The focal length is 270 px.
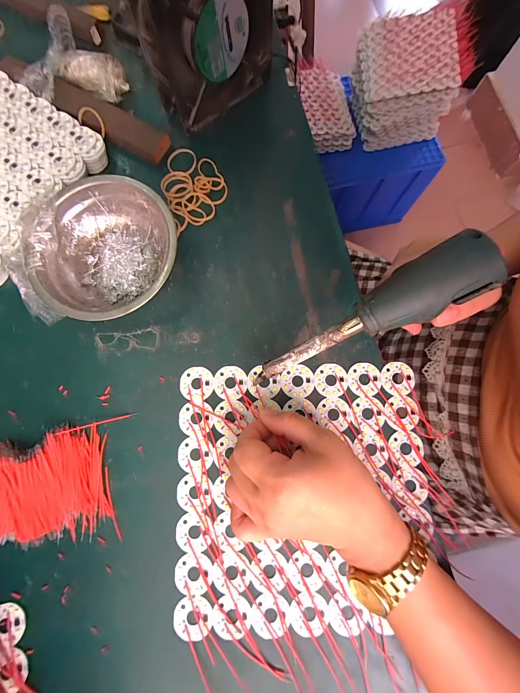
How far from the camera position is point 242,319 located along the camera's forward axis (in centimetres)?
26.5

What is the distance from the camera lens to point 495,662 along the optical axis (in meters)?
0.17

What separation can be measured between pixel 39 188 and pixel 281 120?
260mm

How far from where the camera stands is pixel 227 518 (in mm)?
232

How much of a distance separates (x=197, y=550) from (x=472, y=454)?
0.894 feet

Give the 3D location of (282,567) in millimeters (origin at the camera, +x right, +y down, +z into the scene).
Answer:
(19, 181, 225)

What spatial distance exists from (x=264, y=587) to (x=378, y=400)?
0.18 metres

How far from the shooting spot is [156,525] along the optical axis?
0.755 ft

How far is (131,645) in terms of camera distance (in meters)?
0.21

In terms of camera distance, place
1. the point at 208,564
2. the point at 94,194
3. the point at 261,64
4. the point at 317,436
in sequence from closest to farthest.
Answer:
the point at 317,436, the point at 208,564, the point at 94,194, the point at 261,64

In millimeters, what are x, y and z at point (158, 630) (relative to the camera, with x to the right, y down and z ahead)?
(-81, 225, 218)

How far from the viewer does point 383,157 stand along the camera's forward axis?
2.798 ft

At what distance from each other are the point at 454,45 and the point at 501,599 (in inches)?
52.47

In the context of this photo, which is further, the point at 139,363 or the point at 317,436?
the point at 139,363

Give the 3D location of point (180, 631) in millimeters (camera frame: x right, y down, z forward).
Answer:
(-63, 225, 216)

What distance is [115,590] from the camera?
0.22 meters

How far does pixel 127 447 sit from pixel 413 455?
0.25 metres

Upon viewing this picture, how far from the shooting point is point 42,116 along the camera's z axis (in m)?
0.28

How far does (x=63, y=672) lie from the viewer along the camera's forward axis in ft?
0.69

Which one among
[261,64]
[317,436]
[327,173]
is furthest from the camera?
[327,173]

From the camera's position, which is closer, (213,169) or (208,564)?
(208,564)

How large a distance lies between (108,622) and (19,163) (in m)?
0.42

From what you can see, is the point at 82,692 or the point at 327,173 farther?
the point at 327,173
